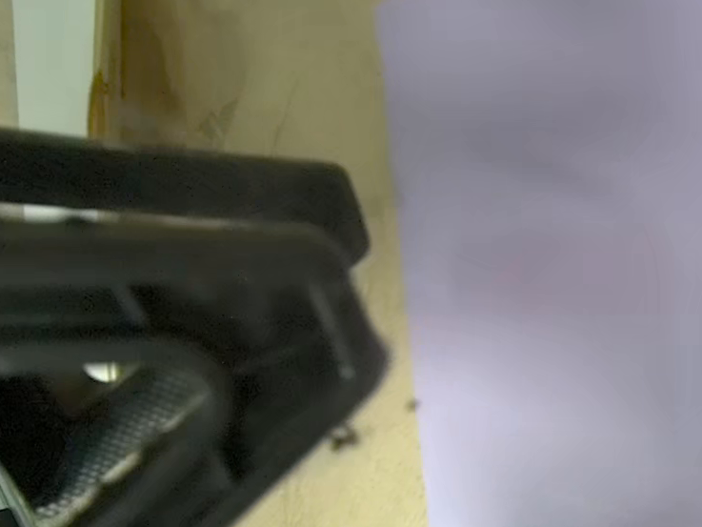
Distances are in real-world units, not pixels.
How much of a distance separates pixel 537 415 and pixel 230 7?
0.120m

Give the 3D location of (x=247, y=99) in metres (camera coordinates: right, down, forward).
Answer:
(-0.022, -0.035, 0.169)

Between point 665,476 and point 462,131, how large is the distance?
0.062 meters

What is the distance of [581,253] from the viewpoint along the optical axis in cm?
9.3

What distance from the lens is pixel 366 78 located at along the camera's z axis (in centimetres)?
13.2

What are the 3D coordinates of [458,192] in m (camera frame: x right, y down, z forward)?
(0.019, -0.011, 0.113)

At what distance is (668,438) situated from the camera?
82 mm

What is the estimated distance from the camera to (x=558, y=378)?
0.097m

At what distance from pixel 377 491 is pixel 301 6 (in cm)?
9.6

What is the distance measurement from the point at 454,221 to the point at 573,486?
0.047 m

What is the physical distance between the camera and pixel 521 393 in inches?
4.05

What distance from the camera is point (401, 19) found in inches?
4.85

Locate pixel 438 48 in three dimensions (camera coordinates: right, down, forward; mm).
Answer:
(16, -34, 116)

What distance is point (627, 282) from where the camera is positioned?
8.6cm

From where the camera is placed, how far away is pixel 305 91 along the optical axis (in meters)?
0.150

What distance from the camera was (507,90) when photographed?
0.103 m
